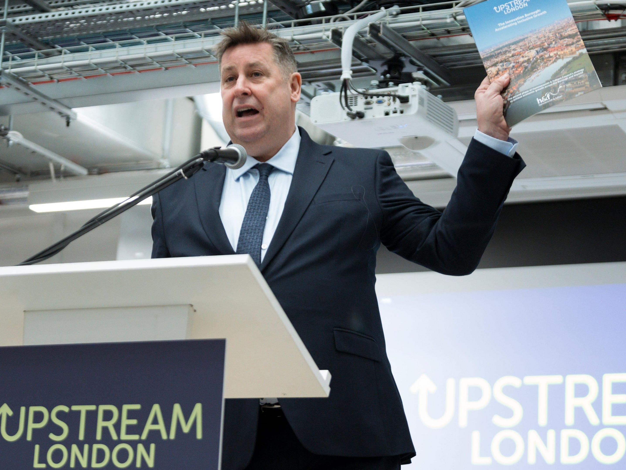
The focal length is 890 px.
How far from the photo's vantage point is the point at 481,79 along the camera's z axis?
406cm

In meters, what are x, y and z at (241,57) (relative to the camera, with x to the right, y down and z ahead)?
(-0.14, -0.36, 1.79)

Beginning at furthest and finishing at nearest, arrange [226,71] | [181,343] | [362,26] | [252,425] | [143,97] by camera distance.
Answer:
[143,97], [362,26], [226,71], [252,425], [181,343]

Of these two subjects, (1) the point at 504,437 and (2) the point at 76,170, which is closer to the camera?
(1) the point at 504,437

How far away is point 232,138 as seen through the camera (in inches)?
68.7

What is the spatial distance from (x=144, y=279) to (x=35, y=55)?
11.2 ft

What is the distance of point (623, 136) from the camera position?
400 cm

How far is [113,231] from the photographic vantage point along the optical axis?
251 inches

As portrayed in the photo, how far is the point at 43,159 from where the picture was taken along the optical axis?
585 centimetres

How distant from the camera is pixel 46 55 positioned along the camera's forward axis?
4.33 meters

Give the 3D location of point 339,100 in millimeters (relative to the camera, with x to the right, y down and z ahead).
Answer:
(102, -518, 3450)

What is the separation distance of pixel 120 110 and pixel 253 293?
4691mm

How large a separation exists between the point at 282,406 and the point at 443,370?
3.76 metres

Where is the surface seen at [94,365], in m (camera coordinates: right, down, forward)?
(-0.29, 0.17, 1.17)

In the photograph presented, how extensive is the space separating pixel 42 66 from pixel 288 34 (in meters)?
1.15

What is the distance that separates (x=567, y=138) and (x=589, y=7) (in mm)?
878

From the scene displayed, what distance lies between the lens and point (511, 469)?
4702mm

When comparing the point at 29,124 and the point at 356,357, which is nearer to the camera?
the point at 356,357

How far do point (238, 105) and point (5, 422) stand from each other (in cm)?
79

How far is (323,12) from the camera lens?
3.75 meters

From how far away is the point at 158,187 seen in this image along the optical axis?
4.84ft

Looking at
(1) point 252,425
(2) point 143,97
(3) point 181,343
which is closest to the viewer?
(3) point 181,343

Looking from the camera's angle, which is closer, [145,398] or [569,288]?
[145,398]
